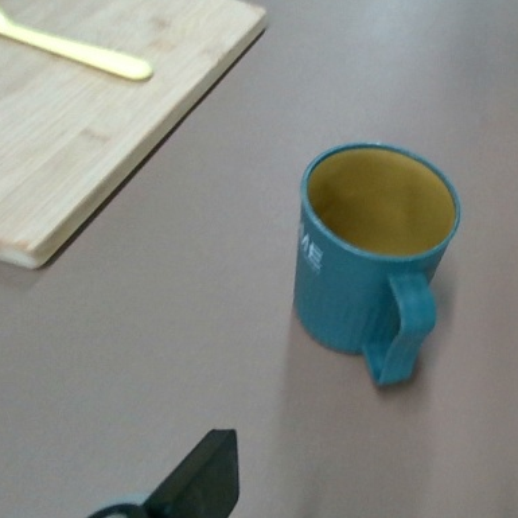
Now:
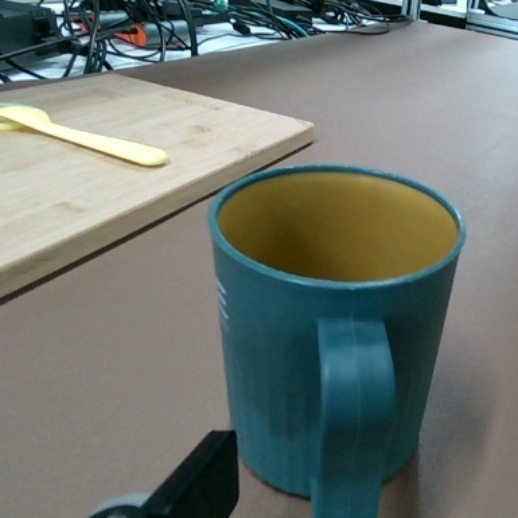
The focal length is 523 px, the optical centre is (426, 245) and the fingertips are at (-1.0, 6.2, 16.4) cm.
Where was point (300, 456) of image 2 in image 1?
[359, 333]
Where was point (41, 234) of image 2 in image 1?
[89, 167]
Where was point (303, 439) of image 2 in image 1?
[363, 325]
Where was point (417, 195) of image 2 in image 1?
[427, 171]
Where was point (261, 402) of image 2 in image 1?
[340, 309]
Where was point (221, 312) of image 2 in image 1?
[309, 261]
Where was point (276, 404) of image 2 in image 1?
[350, 311]
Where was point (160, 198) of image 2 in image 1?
[165, 118]
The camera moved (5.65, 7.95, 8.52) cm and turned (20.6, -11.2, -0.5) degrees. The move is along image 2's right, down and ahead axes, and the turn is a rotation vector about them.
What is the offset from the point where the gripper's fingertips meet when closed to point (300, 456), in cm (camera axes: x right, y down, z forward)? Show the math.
Same point in image 1: (359, 333)
Lens distortion: small
With the camera's turn undone = (359, 333) rotated by (-20.6, 11.2, 0.5) degrees = (459, 548)
Parallax in x = 459 - 300 = 159 px
Pixels from centre = 459 - 426 = 33 px
Depth = (focal length * move right - pixels from centre * move ahead) / parallax = (523 * 5.65 - 33 * 8.52) / 159 = (2954.95 - 281.16) / 159 = 2673.79 / 159 = 16.8 cm
Right of the camera = (x - centre x) * depth / focal length = (300 - 426) * 16.8 / 523 = -4.0 cm
Down from the camera = (y - centre y) * depth / focal length = (456 - 245) * 16.8 / 523 = 6.8 cm
Offset = (right, down, depth) - fingertips = (-4.0, 6.8, 16.8) - (-1.0, 6.2, 16.4) = (-3.0, 0.6, 0.4) cm
Between the fingers? maybe
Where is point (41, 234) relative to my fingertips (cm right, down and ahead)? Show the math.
Same point in image 1: (89, 167)
Lens distortion: small
With the camera's turn undone = (89, 167) rotated by (-20.6, 11.2, 0.5) degrees = (217, 354)
Parallax in x = 217 - 41 = 176 px
Pixels from centre = 217 - 426 = -209 px
Depth = (focal length * move right - pixels from centre * move ahead) / parallax = (523 * 5.65 - (-209) * 8.52) / 176 = (2954.95 - (-1780.68)) / 176 = 4735.63 / 176 = 26.9 cm
Right of the camera: about -20.1 cm
Down from the camera: about -0.5 cm
Offset = (right, down, depth) - fingertips = (-20.1, -0.5, 26.9) - (-1.0, 6.2, 16.4) = (-19.1, -6.7, 10.5) cm
Between the fingers? no
